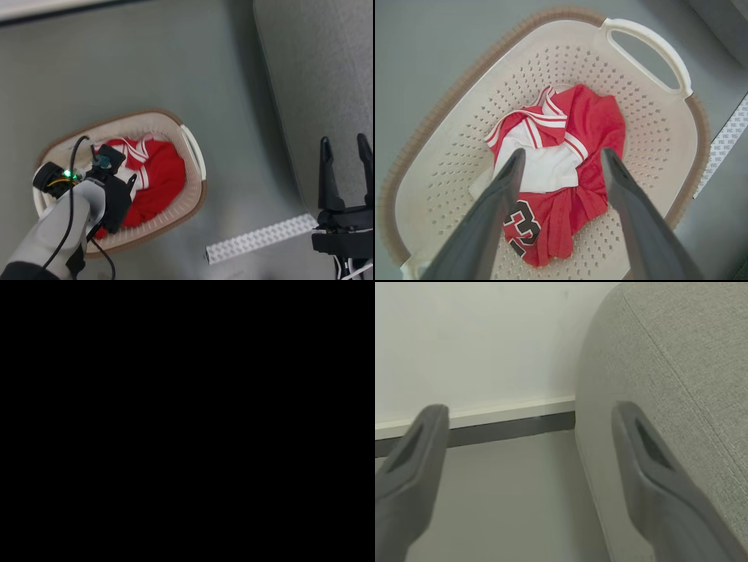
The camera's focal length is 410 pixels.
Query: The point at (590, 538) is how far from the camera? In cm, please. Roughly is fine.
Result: It's 56 cm away.
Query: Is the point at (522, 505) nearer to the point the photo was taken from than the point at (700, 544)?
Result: no
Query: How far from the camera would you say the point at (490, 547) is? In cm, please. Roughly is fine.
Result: The camera is 55 cm from the point at (490, 547).
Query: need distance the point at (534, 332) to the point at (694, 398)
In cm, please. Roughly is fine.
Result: About 34 cm apart.
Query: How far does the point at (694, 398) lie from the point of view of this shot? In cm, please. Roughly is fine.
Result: Its depth is about 29 cm.
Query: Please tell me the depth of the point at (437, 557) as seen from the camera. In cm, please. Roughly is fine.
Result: 54 cm.
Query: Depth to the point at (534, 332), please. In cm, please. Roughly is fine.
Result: Estimated at 58 cm.
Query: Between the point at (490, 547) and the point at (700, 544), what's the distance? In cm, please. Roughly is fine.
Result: They're about 51 cm apart.
